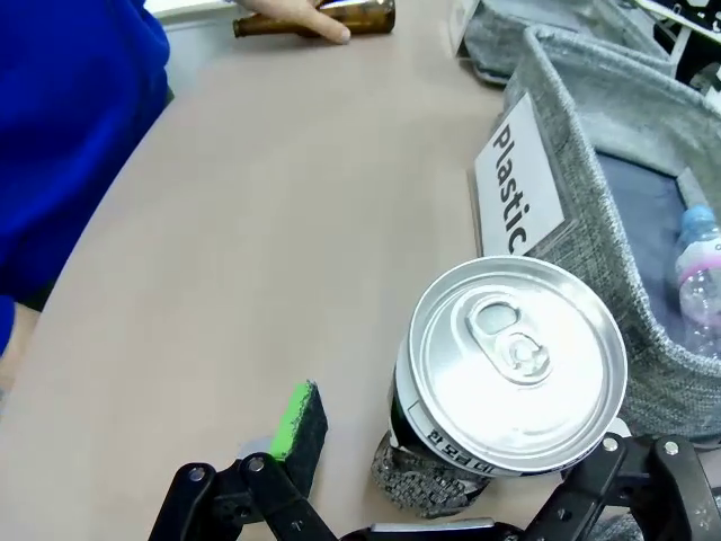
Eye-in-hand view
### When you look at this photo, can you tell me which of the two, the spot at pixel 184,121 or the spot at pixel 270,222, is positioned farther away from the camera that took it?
The spot at pixel 184,121

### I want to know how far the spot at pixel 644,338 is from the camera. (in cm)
Approximately 11.5 cm

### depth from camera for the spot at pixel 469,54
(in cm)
Approximately 41.4 cm

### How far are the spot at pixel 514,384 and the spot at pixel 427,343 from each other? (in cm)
Approximately 2.3 cm

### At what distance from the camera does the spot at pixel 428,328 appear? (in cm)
Approximately 9.9 cm

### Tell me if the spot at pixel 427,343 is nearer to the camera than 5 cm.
No

